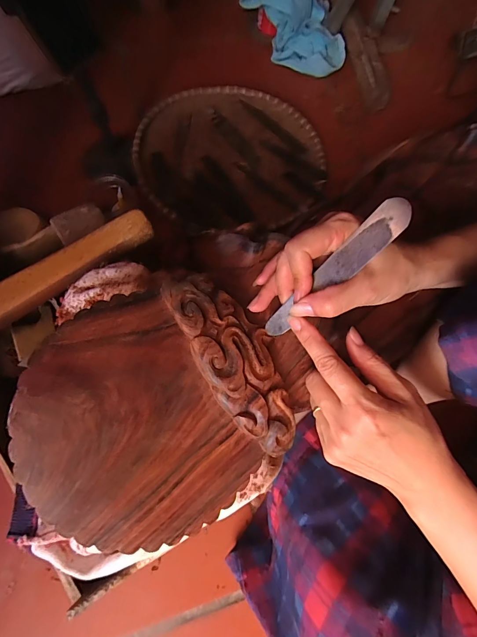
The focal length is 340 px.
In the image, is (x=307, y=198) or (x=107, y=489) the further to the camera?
(x=307, y=198)

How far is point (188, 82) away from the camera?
2.571 feet

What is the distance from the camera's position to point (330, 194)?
0.60 meters

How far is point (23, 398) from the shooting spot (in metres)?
0.22

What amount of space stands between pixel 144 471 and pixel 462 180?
444 millimetres

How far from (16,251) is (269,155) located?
0.46 meters

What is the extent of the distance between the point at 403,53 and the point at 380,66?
92 mm

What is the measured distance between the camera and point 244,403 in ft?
0.82

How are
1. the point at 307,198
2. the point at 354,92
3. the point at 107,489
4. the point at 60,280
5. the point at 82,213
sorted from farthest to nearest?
the point at 354,92, the point at 307,198, the point at 82,213, the point at 60,280, the point at 107,489

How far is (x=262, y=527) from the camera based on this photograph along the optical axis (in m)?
0.42

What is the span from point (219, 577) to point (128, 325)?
0.35 metres

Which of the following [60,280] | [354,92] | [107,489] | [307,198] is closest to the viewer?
[107,489]

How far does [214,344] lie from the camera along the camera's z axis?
9.89 inches

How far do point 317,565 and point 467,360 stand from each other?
22.2 cm

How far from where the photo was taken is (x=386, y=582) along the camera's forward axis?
27.4 cm

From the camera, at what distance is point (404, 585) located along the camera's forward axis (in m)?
0.27

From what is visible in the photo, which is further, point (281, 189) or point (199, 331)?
point (281, 189)

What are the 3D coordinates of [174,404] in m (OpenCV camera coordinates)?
(-0.047, 0.062, 0.245)

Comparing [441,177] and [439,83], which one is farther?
[439,83]

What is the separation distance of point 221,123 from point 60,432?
639 millimetres

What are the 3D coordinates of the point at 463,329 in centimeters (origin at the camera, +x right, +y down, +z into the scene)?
(12.3, 0.6, 18.6)

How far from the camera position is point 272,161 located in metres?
0.64

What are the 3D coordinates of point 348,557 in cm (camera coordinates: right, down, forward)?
(9.4, 20.5, 29.2)
